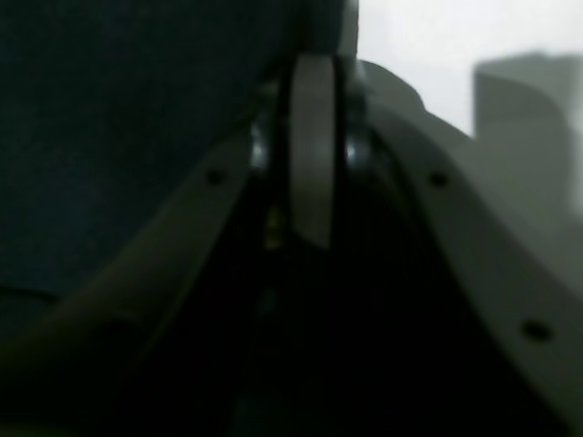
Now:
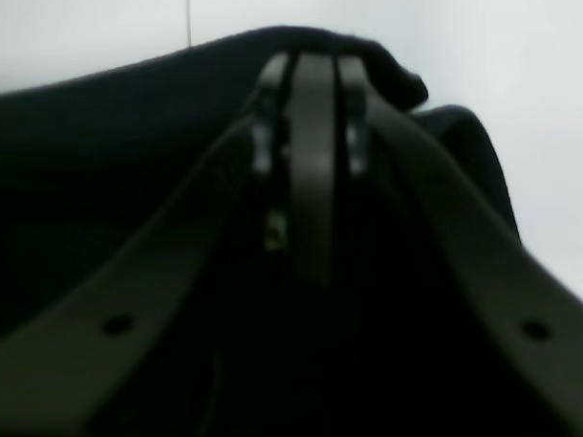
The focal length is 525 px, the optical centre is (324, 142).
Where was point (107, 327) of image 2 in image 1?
on the gripper
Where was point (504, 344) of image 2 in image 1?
on the gripper
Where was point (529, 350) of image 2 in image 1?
on the gripper
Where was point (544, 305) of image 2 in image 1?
on the gripper
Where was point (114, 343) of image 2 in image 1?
on the gripper
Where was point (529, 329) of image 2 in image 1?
on the gripper
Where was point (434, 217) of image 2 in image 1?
on the gripper
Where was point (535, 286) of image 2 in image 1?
on the gripper
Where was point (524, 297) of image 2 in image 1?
on the gripper
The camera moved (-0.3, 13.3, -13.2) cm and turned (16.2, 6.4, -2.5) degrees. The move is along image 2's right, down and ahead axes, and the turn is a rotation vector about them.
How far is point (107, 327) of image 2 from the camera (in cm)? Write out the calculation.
Same point in image 1: it moves with the camera, so can't triangulate
Depth by eye ≈ 5.8 cm
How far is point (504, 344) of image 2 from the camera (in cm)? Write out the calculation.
Same point in image 1: it moves with the camera, so can't triangulate
Depth by eye ≈ 5.6 cm
